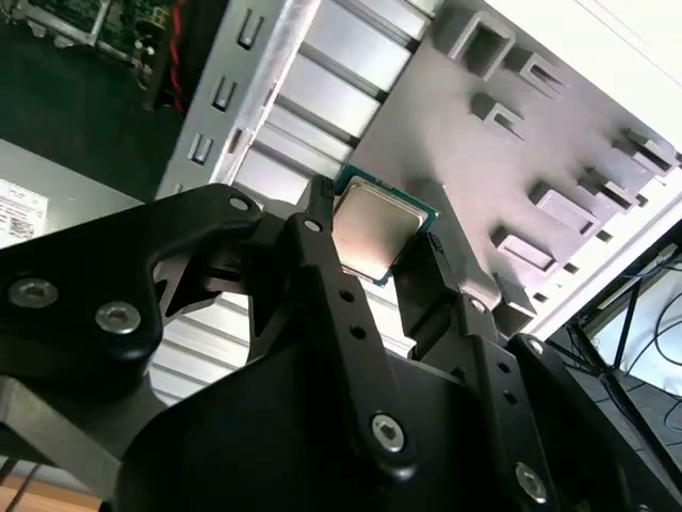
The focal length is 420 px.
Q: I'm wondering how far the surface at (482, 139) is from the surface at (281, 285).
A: about 26 centimetres
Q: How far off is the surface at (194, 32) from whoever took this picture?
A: about 14 centimetres
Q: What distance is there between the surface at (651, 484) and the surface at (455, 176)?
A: about 27 centimetres
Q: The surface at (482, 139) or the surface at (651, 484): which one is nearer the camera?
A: the surface at (651, 484)
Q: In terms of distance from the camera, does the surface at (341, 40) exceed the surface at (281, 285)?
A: yes
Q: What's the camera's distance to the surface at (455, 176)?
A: about 33 centimetres
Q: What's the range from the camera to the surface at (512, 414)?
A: about 8 centimetres
